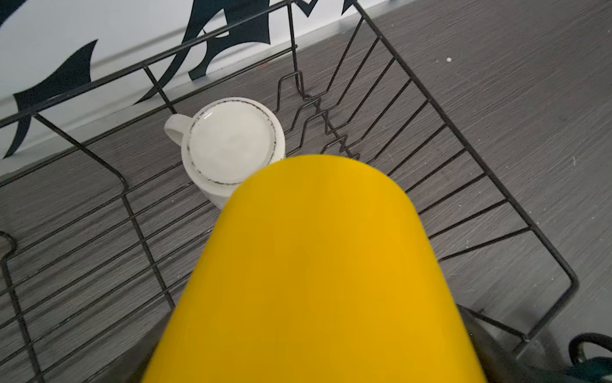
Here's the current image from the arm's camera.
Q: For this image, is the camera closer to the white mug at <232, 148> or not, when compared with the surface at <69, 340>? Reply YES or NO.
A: YES
